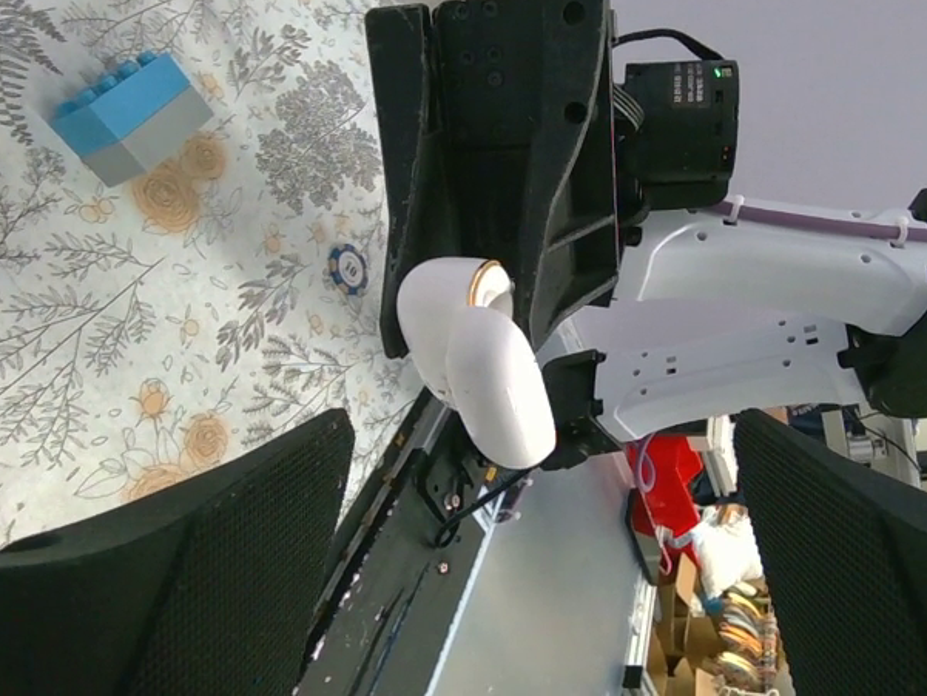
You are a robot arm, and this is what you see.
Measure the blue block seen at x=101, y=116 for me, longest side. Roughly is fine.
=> About 3 inches.
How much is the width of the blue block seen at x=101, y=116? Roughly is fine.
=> About 1 inch.
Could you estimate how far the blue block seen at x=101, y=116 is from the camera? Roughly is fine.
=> About 12 inches.
